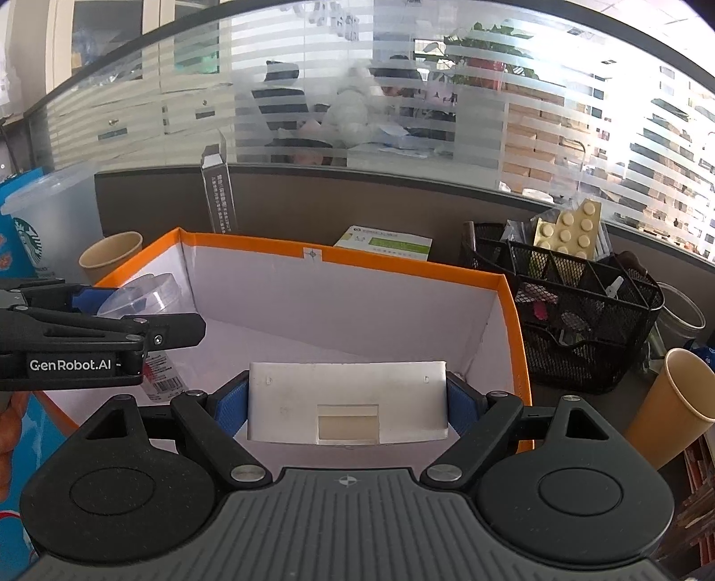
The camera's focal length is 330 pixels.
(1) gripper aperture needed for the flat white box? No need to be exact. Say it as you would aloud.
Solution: three centimetres
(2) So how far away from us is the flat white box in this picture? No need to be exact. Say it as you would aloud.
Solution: twelve centimetres
